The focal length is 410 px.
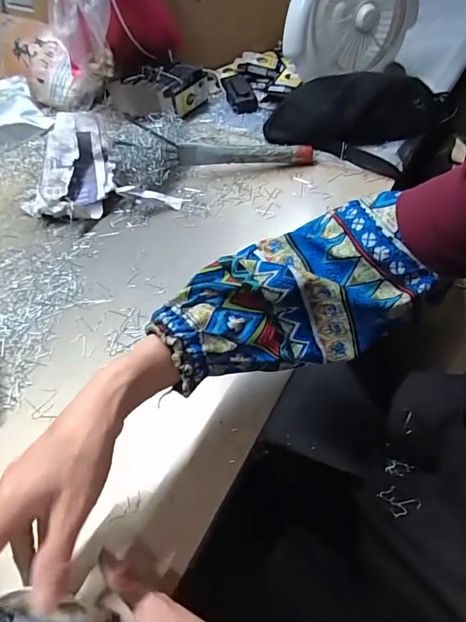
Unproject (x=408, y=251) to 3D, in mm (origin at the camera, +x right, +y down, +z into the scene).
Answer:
(129, -44, 300)

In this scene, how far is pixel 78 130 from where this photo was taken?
61.7 cm

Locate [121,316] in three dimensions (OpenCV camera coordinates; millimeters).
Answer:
(-136, 7, 498)

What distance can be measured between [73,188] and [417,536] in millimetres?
666

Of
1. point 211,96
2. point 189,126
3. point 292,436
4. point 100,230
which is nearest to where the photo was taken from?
point 292,436

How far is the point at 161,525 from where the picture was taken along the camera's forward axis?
0.348m

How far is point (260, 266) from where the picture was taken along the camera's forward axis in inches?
12.60

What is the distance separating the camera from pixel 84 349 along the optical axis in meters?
0.472

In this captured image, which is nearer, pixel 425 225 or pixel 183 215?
pixel 425 225

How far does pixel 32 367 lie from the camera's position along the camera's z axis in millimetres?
465

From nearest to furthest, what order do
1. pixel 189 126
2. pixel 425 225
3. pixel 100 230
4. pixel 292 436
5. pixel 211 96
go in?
pixel 425 225 < pixel 292 436 < pixel 100 230 < pixel 189 126 < pixel 211 96

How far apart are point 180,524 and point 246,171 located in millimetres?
514

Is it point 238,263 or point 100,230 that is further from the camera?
point 100,230

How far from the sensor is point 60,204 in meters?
0.600

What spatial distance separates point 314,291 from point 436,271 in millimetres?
89

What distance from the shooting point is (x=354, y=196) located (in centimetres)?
60.6

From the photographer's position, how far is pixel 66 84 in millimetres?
822

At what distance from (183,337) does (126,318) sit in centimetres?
21.6

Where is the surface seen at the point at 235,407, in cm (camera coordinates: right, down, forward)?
(0.2, 9.7, 41.2)

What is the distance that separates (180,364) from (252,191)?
0.404 metres

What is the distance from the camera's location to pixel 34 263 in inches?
22.66

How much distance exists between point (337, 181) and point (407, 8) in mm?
425

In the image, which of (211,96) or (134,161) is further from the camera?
(211,96)
